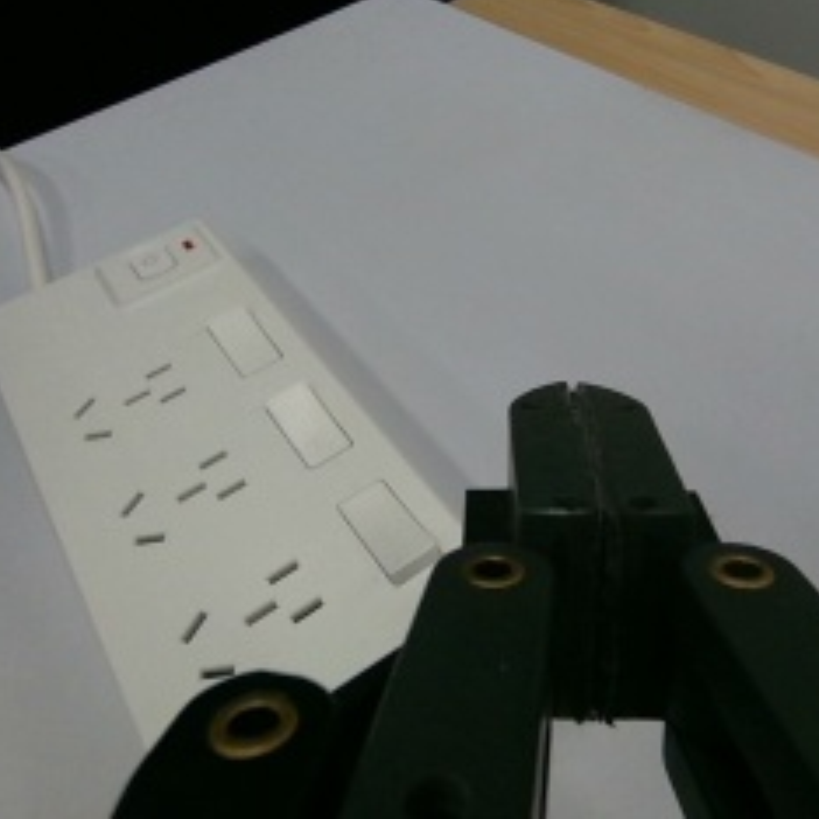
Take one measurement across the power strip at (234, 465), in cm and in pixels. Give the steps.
Real span ≈ 8.4 cm
Edges: (65, 538), (364, 410)
Span in the image = √((364 − 65)² + (538 − 410)²) = 325 px
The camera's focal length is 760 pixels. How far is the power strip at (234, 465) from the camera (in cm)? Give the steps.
Depth = focal length × real span ÷ span in the image = 760 × 8.4 ÷ 325 = 19.6 cm
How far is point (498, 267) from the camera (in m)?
0.29
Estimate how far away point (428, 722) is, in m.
0.05
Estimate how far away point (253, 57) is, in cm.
42.8
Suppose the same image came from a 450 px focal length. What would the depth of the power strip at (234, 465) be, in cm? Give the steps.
Depth = focal length × real span ÷ span in the image = 450 × 8.4 ÷ 325 = 11.6 cm
